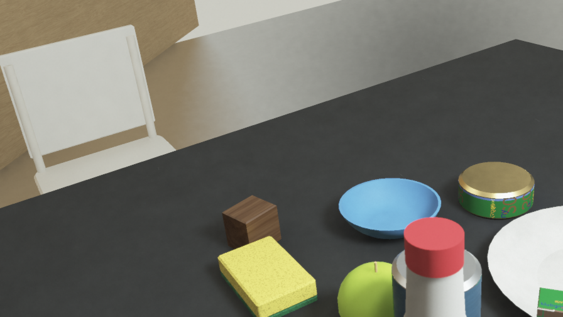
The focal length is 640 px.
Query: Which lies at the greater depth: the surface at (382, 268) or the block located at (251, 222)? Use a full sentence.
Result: In this photo, of the surface at (382, 268) and the block located at (251, 222), the more distant one is the block located at (251, 222).
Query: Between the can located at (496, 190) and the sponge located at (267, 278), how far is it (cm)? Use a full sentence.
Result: The distance separating the sponge located at (267, 278) and the can located at (496, 190) is roughly 28.3 centimeters.
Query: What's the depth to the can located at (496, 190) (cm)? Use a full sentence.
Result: The z-distance from the camera to the can located at (496, 190) is 72.9 centimeters.
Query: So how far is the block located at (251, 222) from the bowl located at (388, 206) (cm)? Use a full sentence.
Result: The distance separating the block located at (251, 222) and the bowl located at (388, 206) is roughly 17.9 centimeters.
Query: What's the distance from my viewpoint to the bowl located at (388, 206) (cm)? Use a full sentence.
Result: The camera depth at the bowl located at (388, 206) is 78.3 centimeters.
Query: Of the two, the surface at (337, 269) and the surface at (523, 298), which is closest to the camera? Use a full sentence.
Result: Of the surface at (337, 269) and the surface at (523, 298), the camera is closer to the surface at (523, 298).
